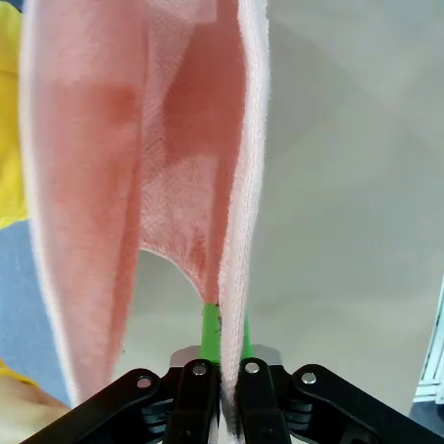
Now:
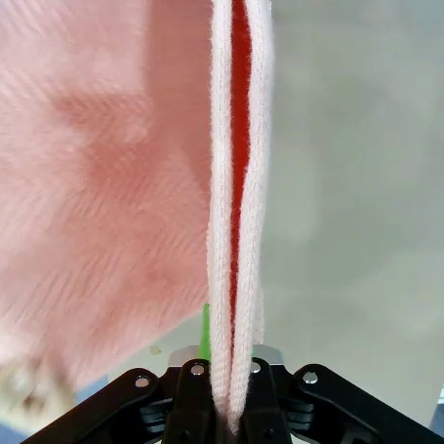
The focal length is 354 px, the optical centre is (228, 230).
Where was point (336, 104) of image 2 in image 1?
[301, 97]
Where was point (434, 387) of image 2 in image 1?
[411, 386]
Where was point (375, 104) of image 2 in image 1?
[342, 97]
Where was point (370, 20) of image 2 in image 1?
[338, 11]
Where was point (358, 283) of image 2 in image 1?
[326, 281]
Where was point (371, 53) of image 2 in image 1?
[338, 44]
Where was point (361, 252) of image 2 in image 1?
[329, 249]
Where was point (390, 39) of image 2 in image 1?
[359, 30]
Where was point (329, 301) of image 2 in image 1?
[296, 300]
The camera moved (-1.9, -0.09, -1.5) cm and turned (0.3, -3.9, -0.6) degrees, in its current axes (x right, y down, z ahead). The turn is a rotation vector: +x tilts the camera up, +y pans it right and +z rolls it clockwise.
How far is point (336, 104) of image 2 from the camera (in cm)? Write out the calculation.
Same point in image 1: (301, 97)
Lens distortion: too large to triangulate
Depth ≈ 44.5 cm
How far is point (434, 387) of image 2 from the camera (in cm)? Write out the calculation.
Same point in image 1: (411, 386)
Lens distortion: too large to triangulate
Depth ≈ 49.1 cm
